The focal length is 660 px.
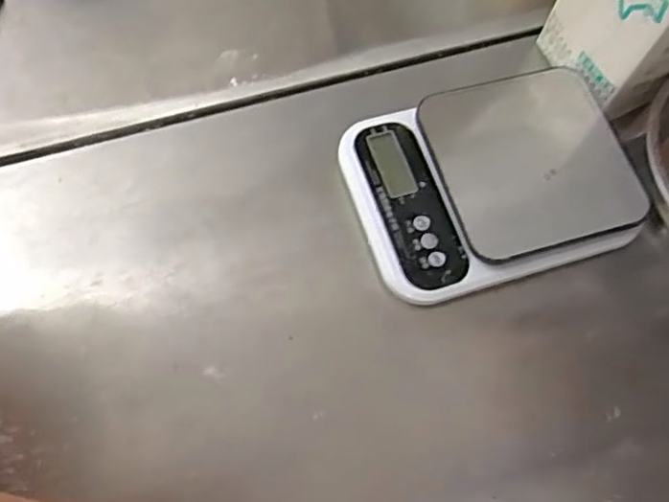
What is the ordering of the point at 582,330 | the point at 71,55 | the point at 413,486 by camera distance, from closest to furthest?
the point at 413,486 < the point at 582,330 < the point at 71,55

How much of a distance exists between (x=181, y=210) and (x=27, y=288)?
0.381 feet

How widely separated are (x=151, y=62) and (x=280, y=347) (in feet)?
0.83

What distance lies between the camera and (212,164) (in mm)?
496

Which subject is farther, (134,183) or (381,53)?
(381,53)

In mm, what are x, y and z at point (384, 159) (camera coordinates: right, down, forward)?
(37, -67, 487)

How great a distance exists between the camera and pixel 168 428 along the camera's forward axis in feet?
1.41

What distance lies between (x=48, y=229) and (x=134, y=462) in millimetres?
175

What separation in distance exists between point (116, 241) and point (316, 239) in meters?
0.14

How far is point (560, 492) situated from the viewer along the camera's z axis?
423mm

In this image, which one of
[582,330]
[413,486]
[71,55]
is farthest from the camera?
[71,55]

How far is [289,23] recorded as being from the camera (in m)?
0.55

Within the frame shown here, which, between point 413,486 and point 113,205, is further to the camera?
point 113,205

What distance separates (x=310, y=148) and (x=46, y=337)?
22.6 centimetres

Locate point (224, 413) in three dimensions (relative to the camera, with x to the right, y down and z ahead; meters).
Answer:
(-0.072, 0.106, 0.433)

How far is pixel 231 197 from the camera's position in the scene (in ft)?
1.59

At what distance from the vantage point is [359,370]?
0.45 m

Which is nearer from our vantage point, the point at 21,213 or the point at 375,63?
the point at 21,213

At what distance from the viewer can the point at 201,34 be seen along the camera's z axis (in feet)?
1.78

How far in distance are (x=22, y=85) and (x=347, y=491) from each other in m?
0.39

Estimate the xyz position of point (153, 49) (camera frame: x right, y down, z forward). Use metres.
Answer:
(-0.145, -0.162, 0.534)

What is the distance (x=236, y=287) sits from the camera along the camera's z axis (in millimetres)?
460

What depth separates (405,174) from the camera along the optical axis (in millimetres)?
480
